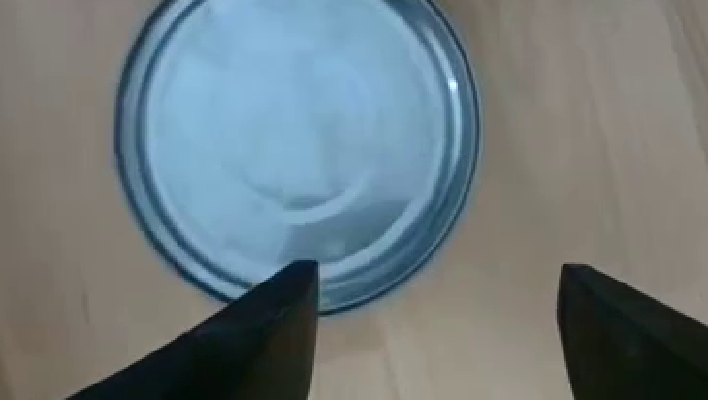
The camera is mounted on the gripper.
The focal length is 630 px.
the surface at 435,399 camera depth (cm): 16.9
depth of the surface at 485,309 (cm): 16.5
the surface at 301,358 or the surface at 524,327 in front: surface at 301,358
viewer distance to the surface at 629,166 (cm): 15.7
